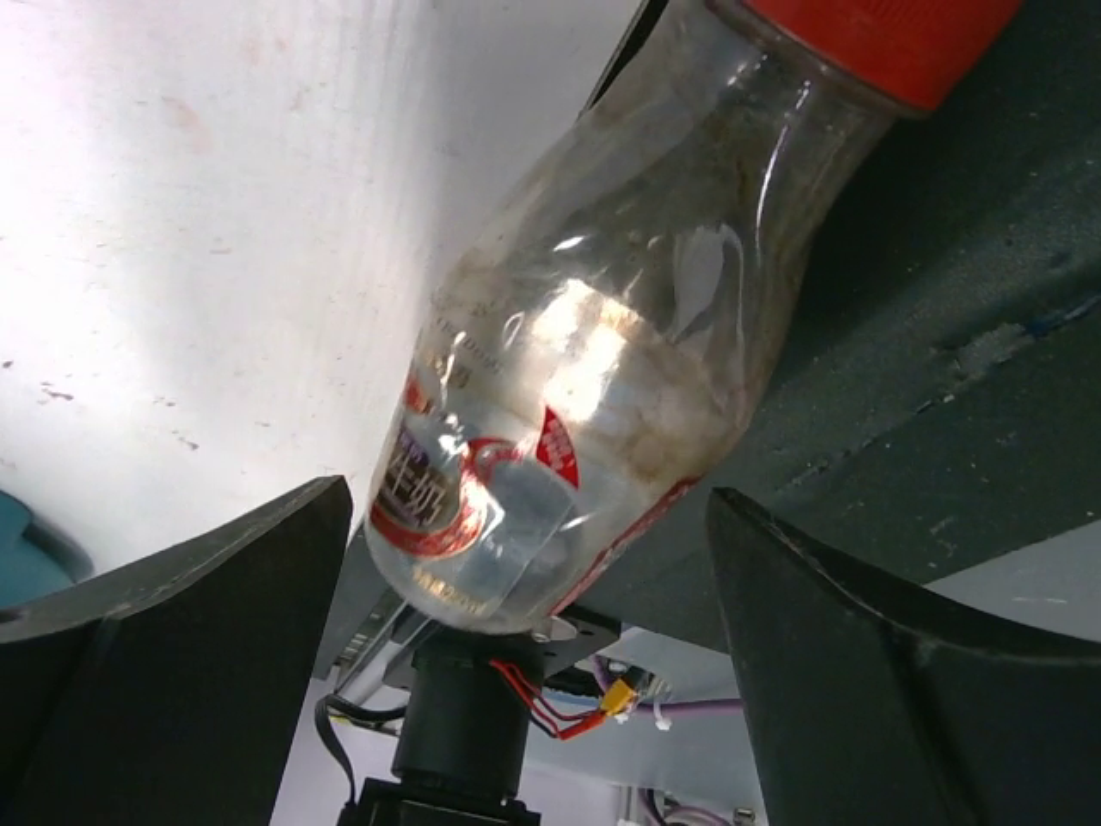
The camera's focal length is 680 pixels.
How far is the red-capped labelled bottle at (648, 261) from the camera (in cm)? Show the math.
Actual span ≈ 5.0 cm
Edge pixels: (521, 180), (780, 346)
Apparent span = sqrt((780 - 521)^2 + (346 - 180)^2) = 308 px
Depth = focal length * actual span / apparent span = 680 * 5.0 / 308 = 11.0 cm
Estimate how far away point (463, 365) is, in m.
0.119
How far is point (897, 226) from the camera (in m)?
0.120
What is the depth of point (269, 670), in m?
0.111
